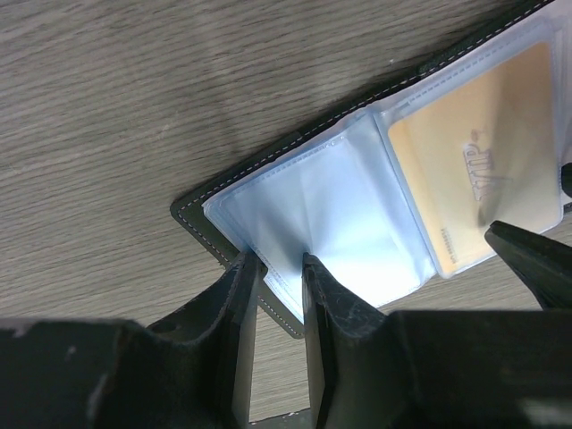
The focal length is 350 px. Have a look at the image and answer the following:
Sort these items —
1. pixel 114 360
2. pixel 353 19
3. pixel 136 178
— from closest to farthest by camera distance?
pixel 114 360 < pixel 353 19 < pixel 136 178

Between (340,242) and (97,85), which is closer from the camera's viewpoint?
(97,85)

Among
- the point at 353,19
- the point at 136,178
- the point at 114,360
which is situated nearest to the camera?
the point at 114,360

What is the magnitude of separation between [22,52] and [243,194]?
7.7 centimetres

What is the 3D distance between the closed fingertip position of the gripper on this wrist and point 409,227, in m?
0.06

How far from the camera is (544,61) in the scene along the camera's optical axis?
113 millimetres

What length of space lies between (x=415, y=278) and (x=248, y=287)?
9.7cm

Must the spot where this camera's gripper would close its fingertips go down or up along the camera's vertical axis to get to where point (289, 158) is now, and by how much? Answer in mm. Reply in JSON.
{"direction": "up", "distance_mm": 39}

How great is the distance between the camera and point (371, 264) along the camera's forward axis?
0.16 meters

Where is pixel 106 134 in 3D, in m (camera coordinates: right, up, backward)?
(-0.060, 0.027, -0.115)

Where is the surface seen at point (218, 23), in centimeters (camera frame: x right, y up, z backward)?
(-2.0, 5.6, -10.0)

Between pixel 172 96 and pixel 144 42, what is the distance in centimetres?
1.7

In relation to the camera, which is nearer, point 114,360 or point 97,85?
point 114,360

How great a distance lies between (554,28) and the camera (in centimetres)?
10.7

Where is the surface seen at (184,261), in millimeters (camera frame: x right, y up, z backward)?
(-45, -20, -153)

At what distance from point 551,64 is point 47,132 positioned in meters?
0.17

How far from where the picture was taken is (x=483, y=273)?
0.18m

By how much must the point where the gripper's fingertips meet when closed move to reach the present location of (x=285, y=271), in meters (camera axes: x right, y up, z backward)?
(0.003, -0.006, -0.006)

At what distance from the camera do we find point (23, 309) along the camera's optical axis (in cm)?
15.8

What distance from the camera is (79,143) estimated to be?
4.56 inches

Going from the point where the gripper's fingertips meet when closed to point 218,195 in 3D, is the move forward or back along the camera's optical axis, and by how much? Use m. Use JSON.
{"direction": "back", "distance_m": 0.019}

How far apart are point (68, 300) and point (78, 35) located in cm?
11.5

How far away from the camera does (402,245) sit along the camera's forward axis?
15.5cm

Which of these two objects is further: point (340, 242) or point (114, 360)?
point (340, 242)

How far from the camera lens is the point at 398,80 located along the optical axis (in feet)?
0.38

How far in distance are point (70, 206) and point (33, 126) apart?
3.1 centimetres

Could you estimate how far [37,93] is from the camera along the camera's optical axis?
0.10 m
